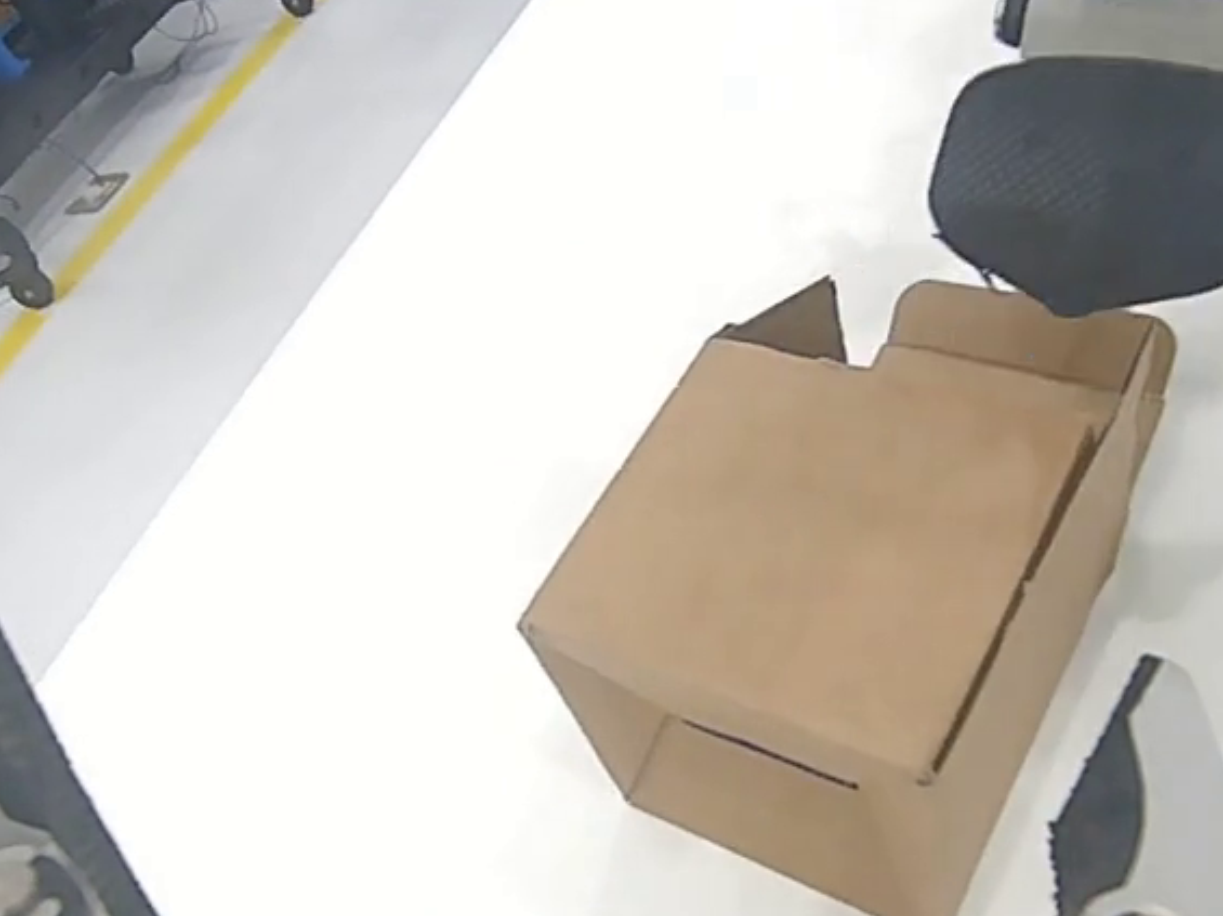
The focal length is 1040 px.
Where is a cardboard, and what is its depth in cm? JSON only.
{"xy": [812, 622], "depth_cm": 18.1}
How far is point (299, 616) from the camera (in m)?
0.328
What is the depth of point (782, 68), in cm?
42.5
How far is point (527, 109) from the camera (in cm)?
46.5
